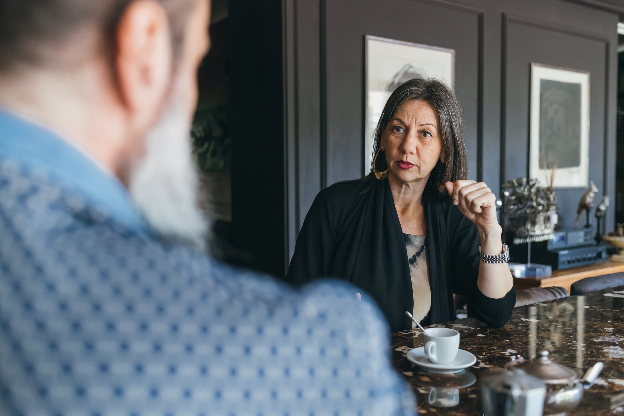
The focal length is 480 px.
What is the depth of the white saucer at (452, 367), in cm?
109.6
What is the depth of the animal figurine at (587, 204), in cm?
394.9
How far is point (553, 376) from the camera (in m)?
0.95
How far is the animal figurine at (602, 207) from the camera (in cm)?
416.0
